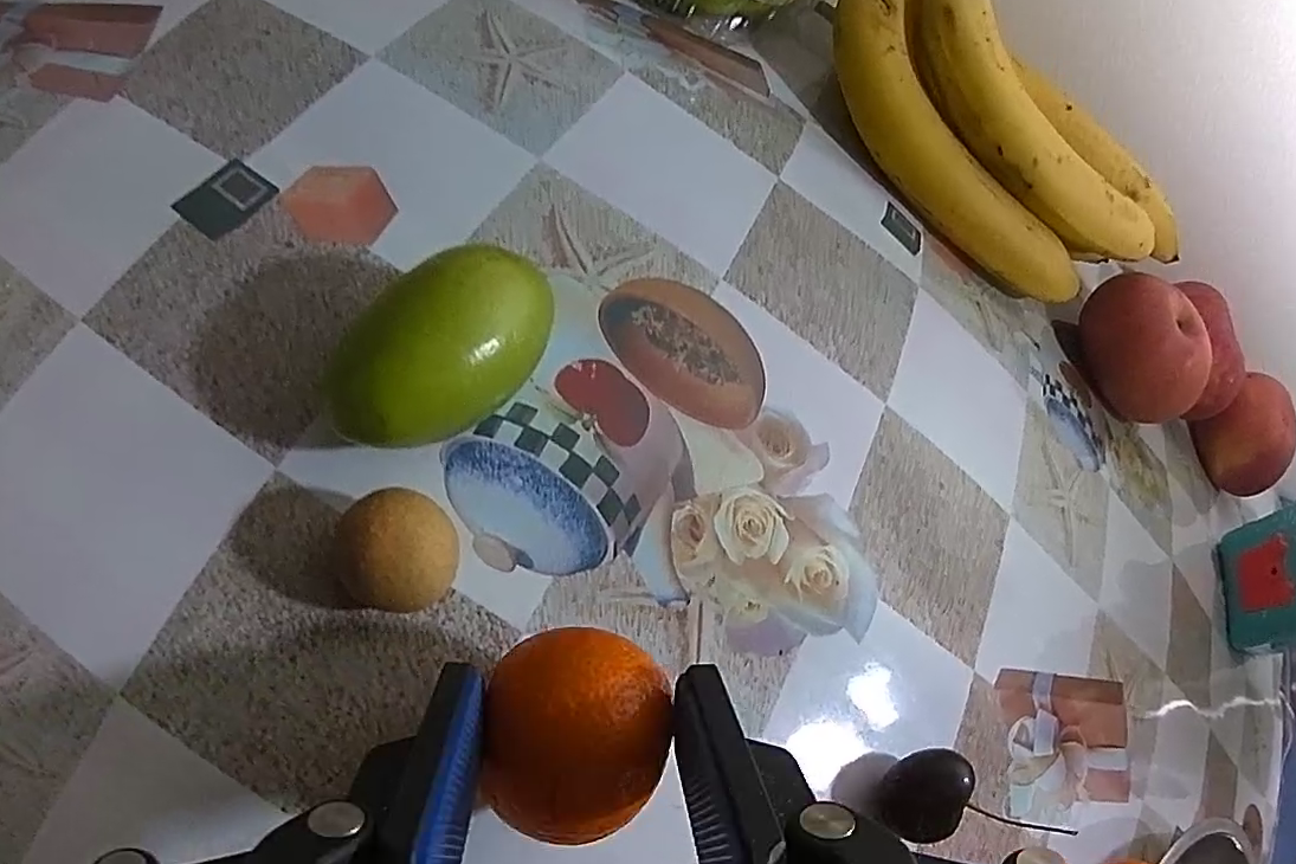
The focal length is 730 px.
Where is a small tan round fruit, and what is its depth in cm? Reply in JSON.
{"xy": [397, 547], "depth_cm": 13.4}
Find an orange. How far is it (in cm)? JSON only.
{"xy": [574, 702], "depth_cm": 11.1}
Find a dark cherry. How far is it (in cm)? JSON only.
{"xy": [923, 798], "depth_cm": 16.1}
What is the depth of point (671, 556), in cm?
17.7
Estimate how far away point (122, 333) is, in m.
0.147
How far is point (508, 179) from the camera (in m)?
0.198
